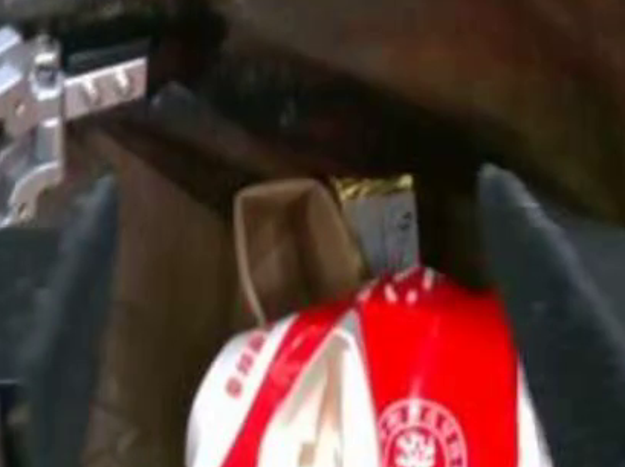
Could you estimate how far the spot at pixel [49, 46] is from the camera? Round it.
I'd estimate 7 inches.

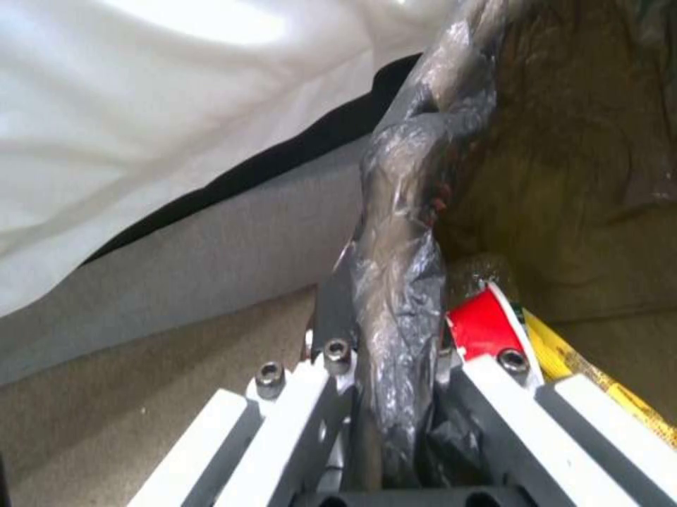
Could you estimate how far the sheet @ [141, 105] is from the camera? Round it.
I'd estimate 8 inches.

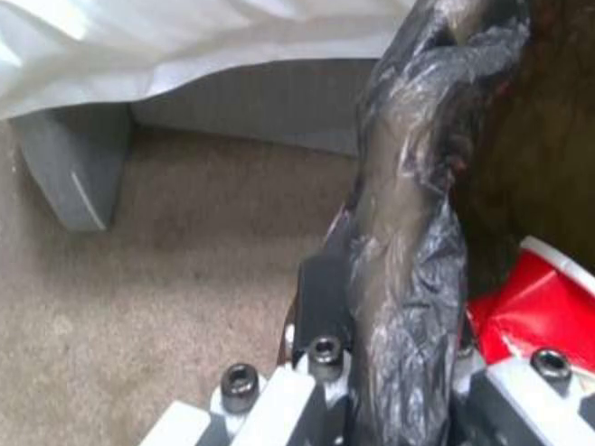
Could you estimate how far the spot at pixel [174, 214] is from the camera? Round it.
I'd estimate 19 inches.

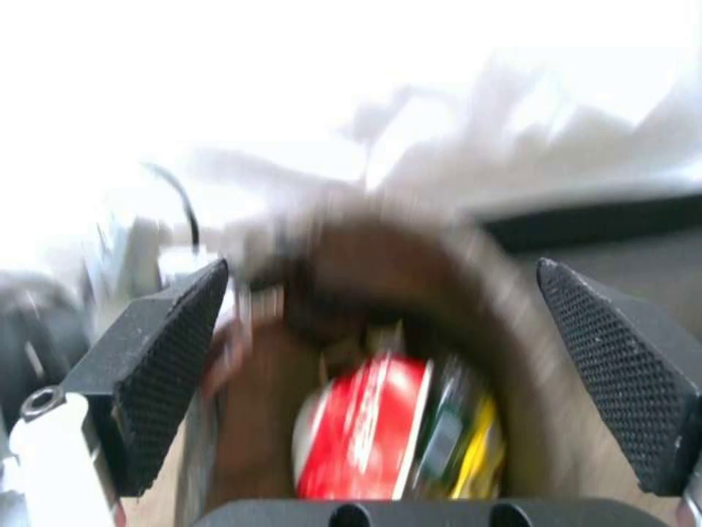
Could you estimate how far the spot at pixel [132, 454] is from the camera? Round it.
I'd estimate 3 inches.

